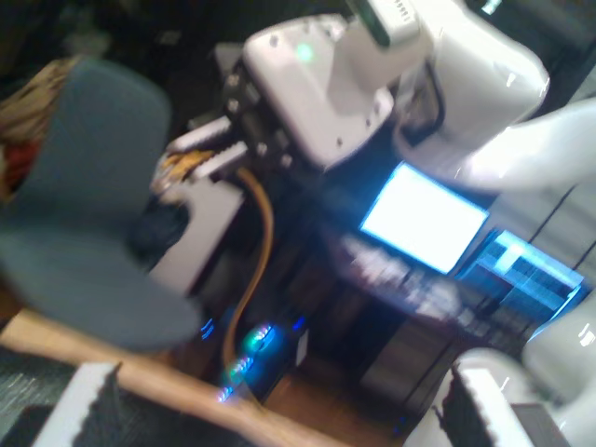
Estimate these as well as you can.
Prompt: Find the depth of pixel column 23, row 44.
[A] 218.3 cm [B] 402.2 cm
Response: A

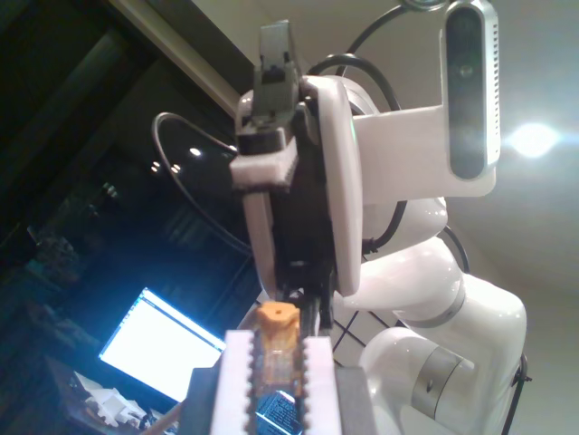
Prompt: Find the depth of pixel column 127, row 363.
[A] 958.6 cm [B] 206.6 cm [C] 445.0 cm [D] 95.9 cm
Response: B

